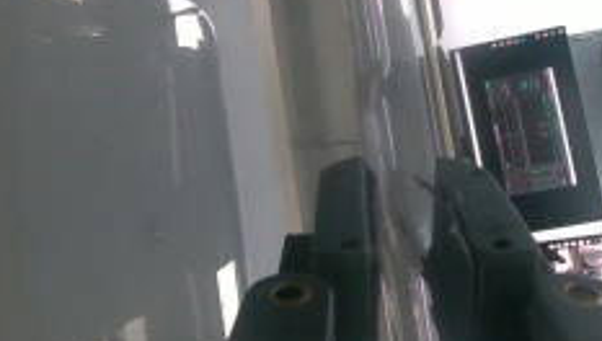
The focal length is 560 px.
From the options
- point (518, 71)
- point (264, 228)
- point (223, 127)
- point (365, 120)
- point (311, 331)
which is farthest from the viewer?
point (518, 71)

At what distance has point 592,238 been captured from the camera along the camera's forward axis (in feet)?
5.158

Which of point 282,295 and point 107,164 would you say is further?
point 107,164

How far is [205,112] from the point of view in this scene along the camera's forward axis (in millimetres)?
282

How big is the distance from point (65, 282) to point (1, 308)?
0.025 m

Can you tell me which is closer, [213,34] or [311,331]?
[311,331]

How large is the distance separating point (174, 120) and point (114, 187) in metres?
0.055

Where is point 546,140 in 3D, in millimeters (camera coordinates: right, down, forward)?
(743, -90, 1637)

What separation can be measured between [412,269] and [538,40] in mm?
1769

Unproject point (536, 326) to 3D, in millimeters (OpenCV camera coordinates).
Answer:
(29, 19, 67)

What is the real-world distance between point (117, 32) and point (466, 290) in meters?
0.188

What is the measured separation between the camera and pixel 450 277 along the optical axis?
8.3cm

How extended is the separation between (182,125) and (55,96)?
0.077m

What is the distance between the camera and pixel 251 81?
13.66 inches

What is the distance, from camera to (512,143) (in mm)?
1670

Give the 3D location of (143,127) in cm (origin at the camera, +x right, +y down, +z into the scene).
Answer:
(-6.2, -1.7, 22.9)

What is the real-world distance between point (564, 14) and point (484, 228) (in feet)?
13.977

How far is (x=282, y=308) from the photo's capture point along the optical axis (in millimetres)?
68

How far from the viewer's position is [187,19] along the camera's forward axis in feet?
0.918

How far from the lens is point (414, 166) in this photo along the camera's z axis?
0.098 m

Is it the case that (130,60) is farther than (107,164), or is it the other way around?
(130,60)

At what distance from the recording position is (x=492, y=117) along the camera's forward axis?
5.565 feet

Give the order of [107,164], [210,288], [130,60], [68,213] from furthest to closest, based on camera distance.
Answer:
[210,288]
[130,60]
[107,164]
[68,213]
